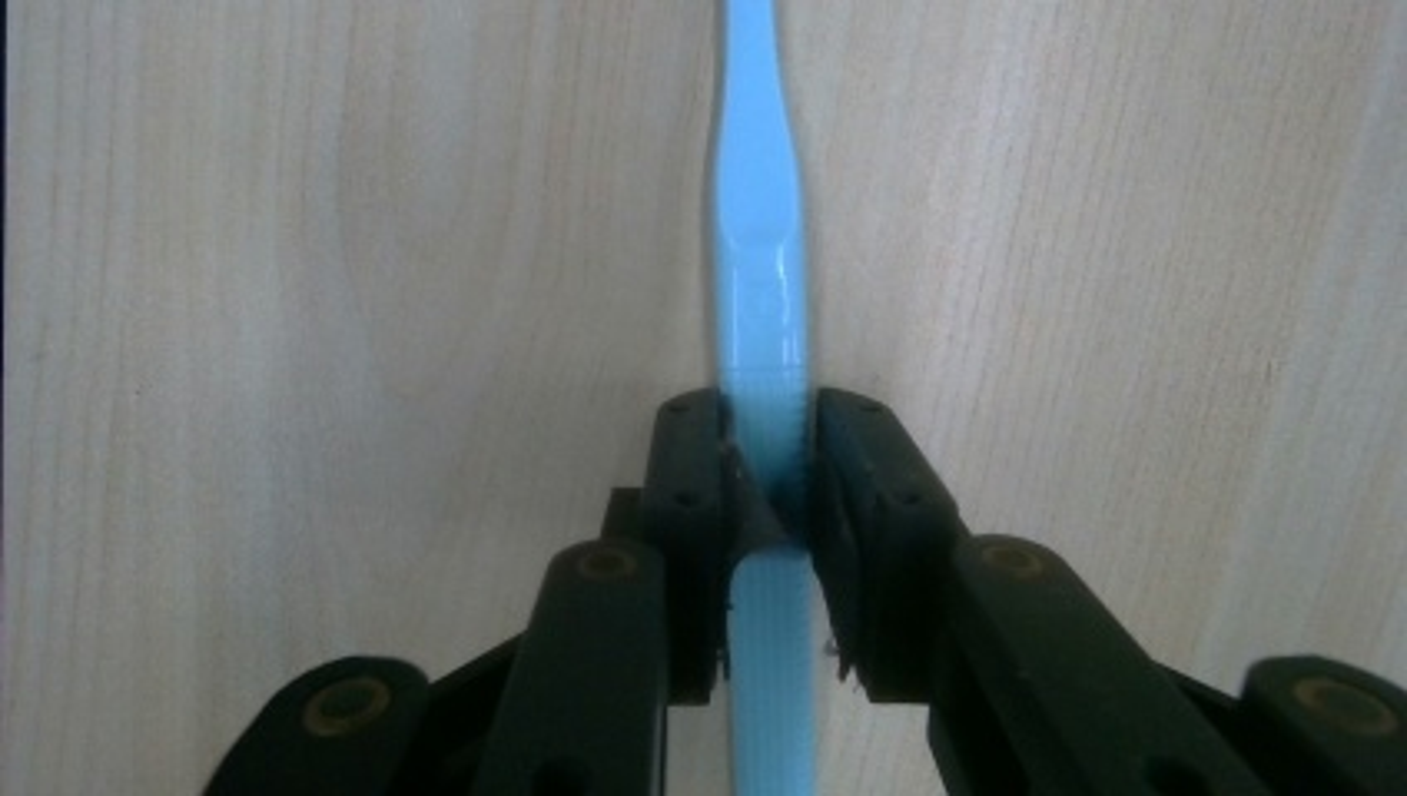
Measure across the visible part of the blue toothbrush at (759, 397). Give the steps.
Real size ≈ 1.1 cm
Edge pixels: (724, 399), (807, 396)
Size in pixels = √((807 - 724)² + (399 - 396)²) = 83 px
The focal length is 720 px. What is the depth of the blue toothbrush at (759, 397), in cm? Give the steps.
Depth = focal length · real size / size in pixels = 720 · 1.1 / 83 = 9.5 cm
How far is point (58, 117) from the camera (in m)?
0.104
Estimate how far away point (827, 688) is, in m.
0.118
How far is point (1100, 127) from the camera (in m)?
0.102
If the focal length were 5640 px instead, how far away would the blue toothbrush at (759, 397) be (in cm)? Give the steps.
Depth = focal length · real size / size in pixels = 5640 · 1.1 / 83 = 74.7 cm
